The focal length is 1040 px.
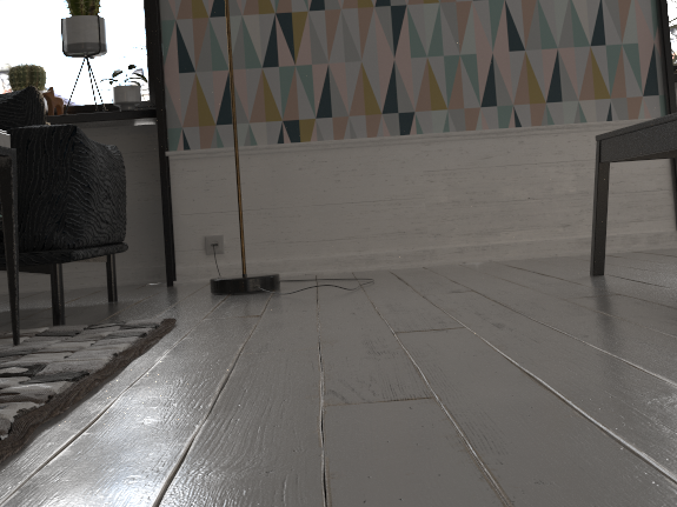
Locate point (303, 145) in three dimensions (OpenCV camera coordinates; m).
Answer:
(-0.16, -0.49, 4.65)

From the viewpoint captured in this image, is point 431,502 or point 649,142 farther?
point 649,142

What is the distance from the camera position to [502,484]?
3.29ft

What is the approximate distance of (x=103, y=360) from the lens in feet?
6.34

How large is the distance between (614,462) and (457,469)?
0.51 ft

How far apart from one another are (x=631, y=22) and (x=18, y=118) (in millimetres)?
2754

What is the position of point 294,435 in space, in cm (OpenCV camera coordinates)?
(-5, 22, 127)

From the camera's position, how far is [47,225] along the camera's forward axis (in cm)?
303

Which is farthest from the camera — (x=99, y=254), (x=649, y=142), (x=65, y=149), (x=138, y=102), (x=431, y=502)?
(x=138, y=102)

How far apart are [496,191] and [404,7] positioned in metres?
0.93

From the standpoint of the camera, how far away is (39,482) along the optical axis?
1.12 m

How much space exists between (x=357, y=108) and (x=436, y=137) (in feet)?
1.24

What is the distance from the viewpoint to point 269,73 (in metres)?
4.66

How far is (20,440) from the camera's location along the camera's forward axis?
1.30 metres

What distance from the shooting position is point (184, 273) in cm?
467

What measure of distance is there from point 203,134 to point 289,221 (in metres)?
0.55

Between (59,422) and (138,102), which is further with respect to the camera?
(138,102)

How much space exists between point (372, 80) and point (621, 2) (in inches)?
47.3

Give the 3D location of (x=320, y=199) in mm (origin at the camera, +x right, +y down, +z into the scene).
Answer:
(-79, -245, 4684)

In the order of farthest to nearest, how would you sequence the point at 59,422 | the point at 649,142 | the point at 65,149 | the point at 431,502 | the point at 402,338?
the point at 65,149
the point at 649,142
the point at 402,338
the point at 59,422
the point at 431,502

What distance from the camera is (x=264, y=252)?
469 centimetres

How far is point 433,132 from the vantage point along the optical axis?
4.69 m

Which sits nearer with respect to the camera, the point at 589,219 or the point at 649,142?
the point at 649,142
